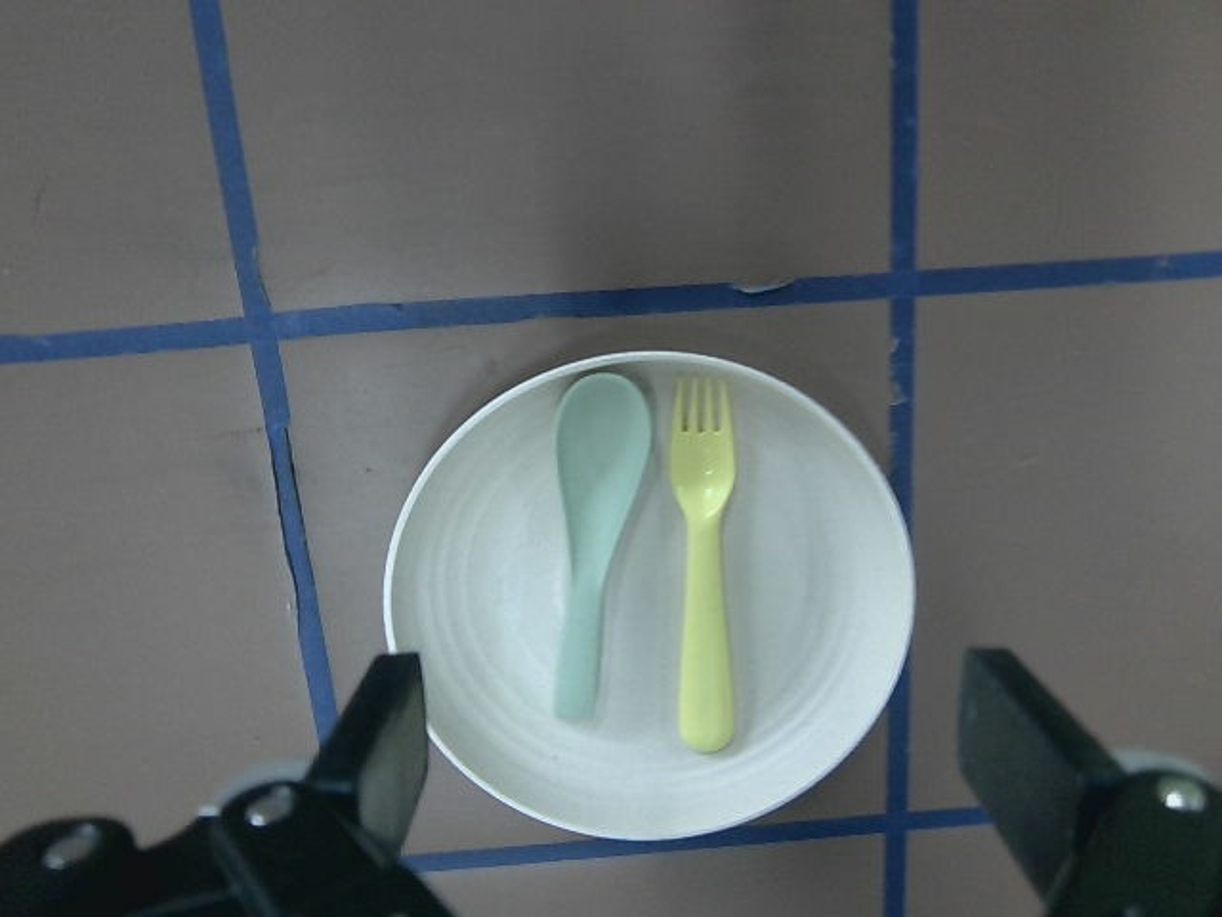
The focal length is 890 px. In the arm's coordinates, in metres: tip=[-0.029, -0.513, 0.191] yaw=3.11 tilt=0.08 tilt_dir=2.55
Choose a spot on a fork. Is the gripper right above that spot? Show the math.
Fork: pixel (701, 428)
Spot straight below the gripper: (636, 441)
Error right in the image ≈ 0.026 m
Error up in the image ≈ 0.003 m
Image right, in the arm's axes = (cos(yaw), sin(yaw)) = (cos(3.11), sin(3.11)) = (-1.000, 0.032)
Image up, in the arm's axes = (-sin(yaw), cos(yaw)) = (-0.032, -1.000)
Move = error right × image right + error up × image up = 0.026 × (-1.000, 0.032) + 0.003 × (-0.032, -1.000) = (-0.026, -0.002) m
New position = tip + move = (-0.029, -0.513) + (-0.026, -0.002) = (-0.055, -0.515) m
Length of the move = √((-0.026)² + (-0.002)²) = 0.026 m
Lined up (within 0.02 m)? 0.026 ≥ 0.02, so no
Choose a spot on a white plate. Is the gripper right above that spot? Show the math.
White plate: pixel (816, 539)
Spot straight below the gripper: (636, 441)
Error right in the image ≈ 0.074 m
Error up in the image ≈ -0.047 m
Image right, in the arm's axes = (cos(yaw), sin(yaw)) = (cos(3.11), sin(3.11)) = (-1.000, 0.032)
Image up, in the arm's axes = (-sin(yaw), cos(yaw)) = (-0.032, -1.000)
Move = error right × image right + error up × image up = 0.074 × (-1.000, 0.032) + (-0.047) × (-0.032, -1.000) = (-0.072, 0.049) m
New position = tip + move = (-0.029, -0.513) + (-0.072, 0.049) = (-0.101, -0.464) m
Length of the move = √((-0.072)² + 0.049²) = 0.087 m
Lined up (within 0.02 m)? 0.087 ≥ 0.02, so no
